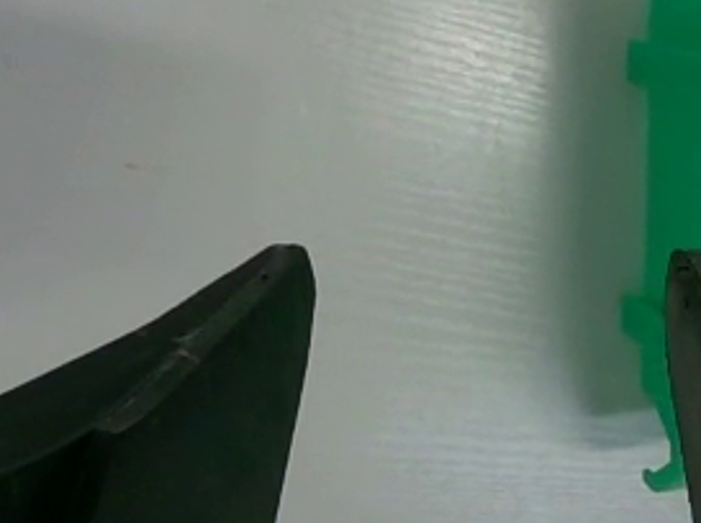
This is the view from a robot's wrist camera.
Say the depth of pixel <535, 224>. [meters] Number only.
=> 0.34
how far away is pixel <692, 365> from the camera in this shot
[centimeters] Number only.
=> 12
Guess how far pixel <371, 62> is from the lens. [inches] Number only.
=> 12
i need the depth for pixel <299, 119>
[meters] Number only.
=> 0.32
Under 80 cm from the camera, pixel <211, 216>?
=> yes
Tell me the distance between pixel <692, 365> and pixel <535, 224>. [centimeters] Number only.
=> 22
